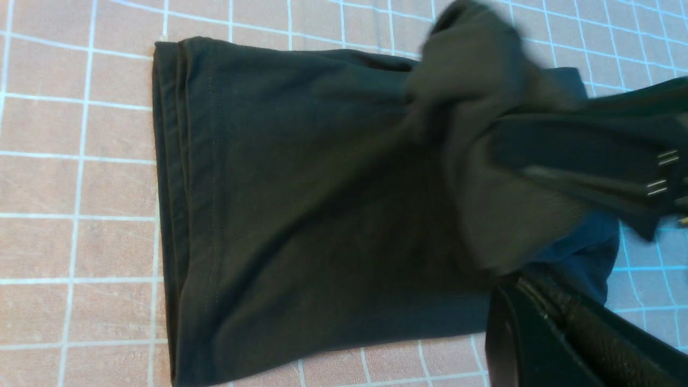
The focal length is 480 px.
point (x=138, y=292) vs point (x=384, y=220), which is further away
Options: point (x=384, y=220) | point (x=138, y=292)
point (x=384, y=220)
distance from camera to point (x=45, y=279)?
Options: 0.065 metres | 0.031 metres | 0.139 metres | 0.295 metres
0.295 metres
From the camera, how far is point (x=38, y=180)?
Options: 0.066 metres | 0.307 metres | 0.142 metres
0.307 metres
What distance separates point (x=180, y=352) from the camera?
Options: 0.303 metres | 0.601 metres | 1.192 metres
0.303 metres
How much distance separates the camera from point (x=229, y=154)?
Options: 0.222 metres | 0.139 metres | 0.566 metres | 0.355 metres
0.355 metres
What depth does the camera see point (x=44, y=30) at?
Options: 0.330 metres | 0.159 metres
0.330 metres
